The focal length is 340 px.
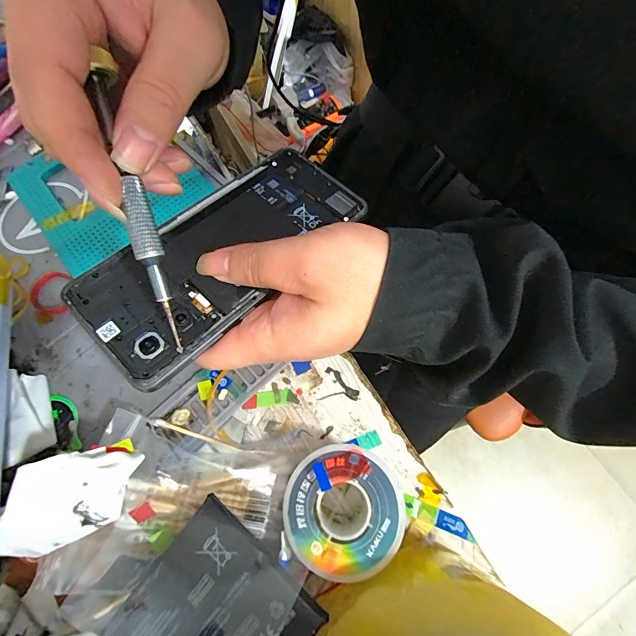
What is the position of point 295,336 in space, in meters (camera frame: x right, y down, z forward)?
(-0.010, 0.008, 0.155)

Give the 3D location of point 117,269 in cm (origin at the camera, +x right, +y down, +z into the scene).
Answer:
(-10.5, -2.5, 18.0)

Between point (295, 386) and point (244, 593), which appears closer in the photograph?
point (244, 593)

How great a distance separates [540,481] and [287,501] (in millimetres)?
953

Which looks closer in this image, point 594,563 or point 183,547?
point 183,547

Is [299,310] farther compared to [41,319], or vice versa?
[41,319]

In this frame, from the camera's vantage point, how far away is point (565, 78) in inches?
9.26

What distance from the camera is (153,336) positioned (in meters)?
0.167

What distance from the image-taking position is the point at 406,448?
0.191m

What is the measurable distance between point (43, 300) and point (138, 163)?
14.3 centimetres

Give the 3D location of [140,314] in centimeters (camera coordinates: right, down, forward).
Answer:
(-8.8, -0.2, 17.1)

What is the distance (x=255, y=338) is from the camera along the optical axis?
16.2 centimetres

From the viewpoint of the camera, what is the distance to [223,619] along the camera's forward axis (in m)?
0.136

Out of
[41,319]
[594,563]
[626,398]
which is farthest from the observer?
[594,563]

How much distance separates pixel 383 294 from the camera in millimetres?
150

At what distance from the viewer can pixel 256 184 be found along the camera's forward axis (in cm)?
21.1

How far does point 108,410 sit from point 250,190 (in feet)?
0.504

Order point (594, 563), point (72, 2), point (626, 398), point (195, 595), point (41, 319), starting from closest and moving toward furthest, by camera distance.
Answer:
1. point (72, 2)
2. point (195, 595)
3. point (626, 398)
4. point (41, 319)
5. point (594, 563)

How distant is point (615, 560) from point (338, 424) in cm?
102.9

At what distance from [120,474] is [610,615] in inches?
44.15

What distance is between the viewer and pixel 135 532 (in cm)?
15.4

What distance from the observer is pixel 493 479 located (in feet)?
2.761

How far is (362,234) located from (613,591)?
1.107 metres
